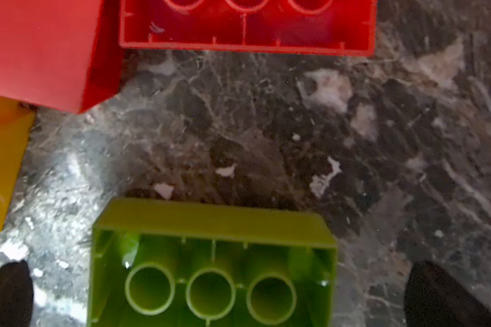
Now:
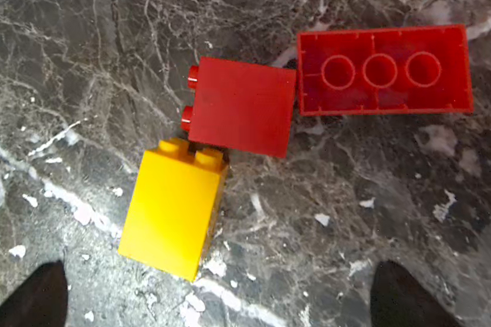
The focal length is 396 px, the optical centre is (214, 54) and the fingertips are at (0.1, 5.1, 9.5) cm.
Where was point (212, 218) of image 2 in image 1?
out of view
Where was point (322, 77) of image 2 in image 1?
out of view
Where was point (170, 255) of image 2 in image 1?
out of view
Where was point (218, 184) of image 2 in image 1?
out of view
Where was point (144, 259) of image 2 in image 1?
out of view
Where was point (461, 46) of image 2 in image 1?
out of view
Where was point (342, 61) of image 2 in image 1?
out of view
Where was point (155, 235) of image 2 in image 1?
out of view
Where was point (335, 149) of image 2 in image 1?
[188, 97]
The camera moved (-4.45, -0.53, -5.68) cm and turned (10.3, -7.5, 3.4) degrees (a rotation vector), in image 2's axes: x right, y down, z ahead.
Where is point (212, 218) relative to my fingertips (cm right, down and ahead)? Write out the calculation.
Same point in image 1: out of view, so can't triangulate
Depth by eye ≈ 15.8 cm
Right of the camera ≈ -0.1 cm
Down from the camera ≈ 6.1 cm
From the fingertips = (right, down, depth) − fingertips = (-0.1, 6.1, 15.8) − (0.1, 5.1, 9.5) = (-0.2, 1.0, 6.3) cm
Would the fingertips close on that exact spot? no
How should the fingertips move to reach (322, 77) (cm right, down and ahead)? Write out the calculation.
Same point in image 1: out of view, so can't triangulate
Depth by eye ≈ 16.0 cm
Right of the camera = (x − centre x) × depth / focal length = (322 − 214) × 16.0 / 396 = 4.4 cm
Down from the camera = (y − centre y) × depth / focal length = (77 − 54) × 16.0 / 396 = 0.9 cm
From the fingertips = (right, down, depth) − fingertips = (4.4, 0.9, 16.0) − (0.1, 5.1, 9.5) = (4.3, -4.2, 6.5) cm
Would the fingertips close on that exact spot? no
